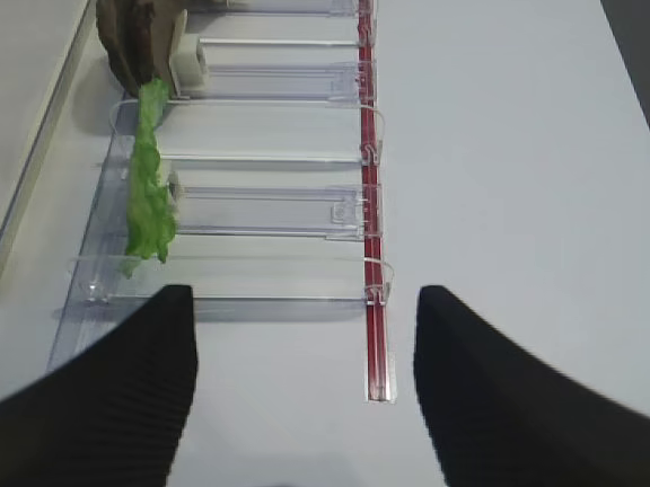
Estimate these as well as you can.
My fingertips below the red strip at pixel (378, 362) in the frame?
No.
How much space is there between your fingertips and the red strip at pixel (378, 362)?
The distance separating the red strip at pixel (378, 362) from the fingertips is 203 mm.
